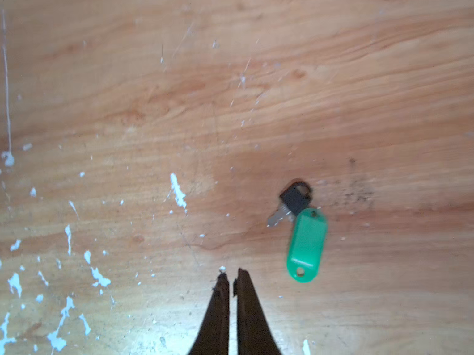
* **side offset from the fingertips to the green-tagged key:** 51 millimetres to the right.
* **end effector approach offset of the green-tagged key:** 47 millimetres.
